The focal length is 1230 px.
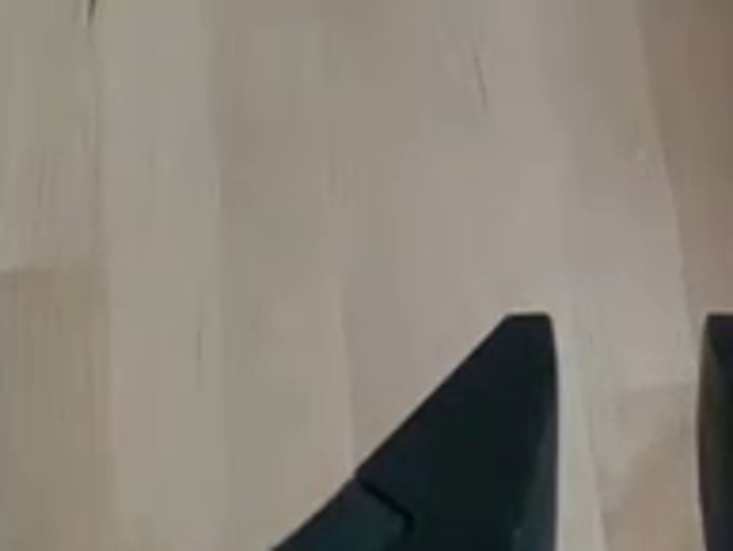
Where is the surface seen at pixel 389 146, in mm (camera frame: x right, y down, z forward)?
(11, -56, 526)

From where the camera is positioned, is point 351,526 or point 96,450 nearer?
point 351,526

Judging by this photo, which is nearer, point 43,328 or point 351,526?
point 351,526

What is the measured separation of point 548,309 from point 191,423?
15.0cm

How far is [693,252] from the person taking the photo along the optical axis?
0.508 metres

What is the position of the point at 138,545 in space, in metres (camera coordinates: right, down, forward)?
(-0.085, 0.102, 0.495)

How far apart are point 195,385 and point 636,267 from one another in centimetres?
18.5

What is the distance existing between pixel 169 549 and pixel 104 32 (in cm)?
22.0

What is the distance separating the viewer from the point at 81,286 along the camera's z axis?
51.9 cm

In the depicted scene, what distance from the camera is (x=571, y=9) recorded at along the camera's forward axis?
1.757 ft

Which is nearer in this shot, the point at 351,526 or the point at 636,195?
the point at 351,526

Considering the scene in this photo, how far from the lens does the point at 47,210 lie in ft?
1.728

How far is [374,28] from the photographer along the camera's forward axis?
1.766 feet

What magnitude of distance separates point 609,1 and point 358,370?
7.73 inches

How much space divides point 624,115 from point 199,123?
18.3 cm

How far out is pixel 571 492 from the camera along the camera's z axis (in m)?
0.490

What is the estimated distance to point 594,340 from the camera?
50.2 cm

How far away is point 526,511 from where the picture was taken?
70mm

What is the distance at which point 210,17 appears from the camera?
54.3cm

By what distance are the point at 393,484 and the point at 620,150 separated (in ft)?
1.523

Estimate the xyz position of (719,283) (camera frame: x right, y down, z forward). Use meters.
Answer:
(0.148, 0.003, 0.505)
